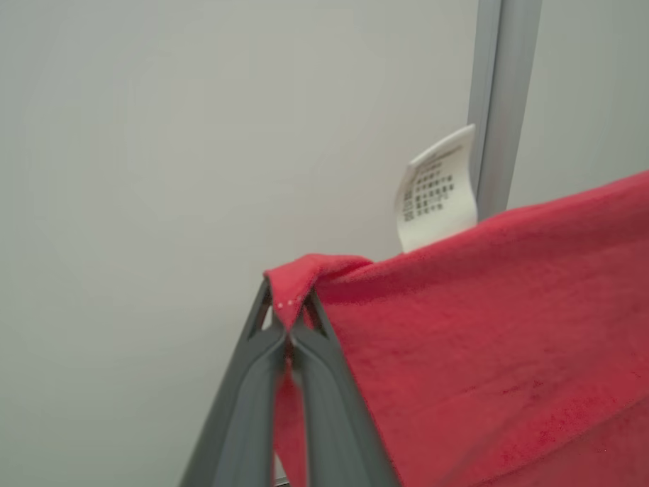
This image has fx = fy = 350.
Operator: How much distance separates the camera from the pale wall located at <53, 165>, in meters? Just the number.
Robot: 0.27
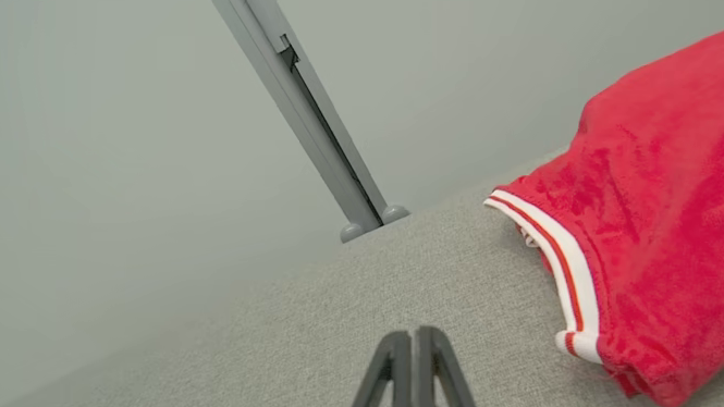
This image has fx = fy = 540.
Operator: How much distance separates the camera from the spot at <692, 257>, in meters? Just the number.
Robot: 0.19
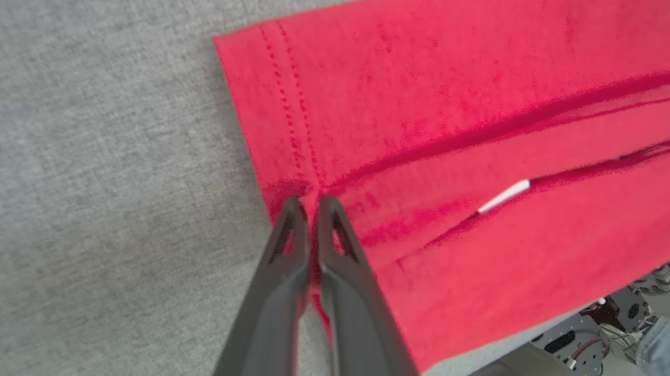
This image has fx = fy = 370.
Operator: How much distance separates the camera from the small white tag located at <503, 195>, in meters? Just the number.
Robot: 0.14
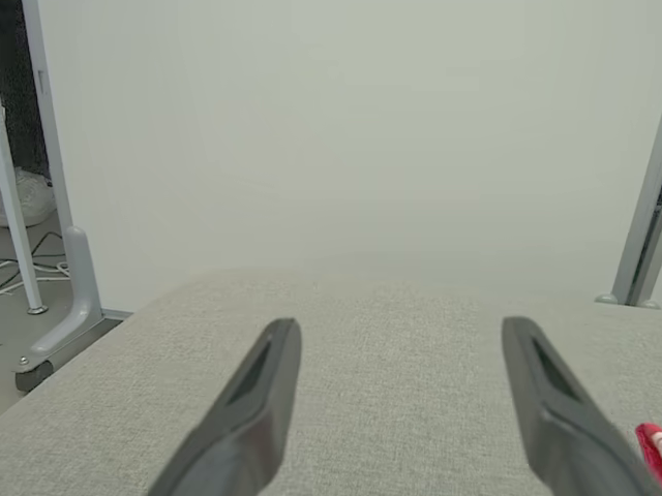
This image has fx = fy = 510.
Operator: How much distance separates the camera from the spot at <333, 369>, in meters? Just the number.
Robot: 0.35
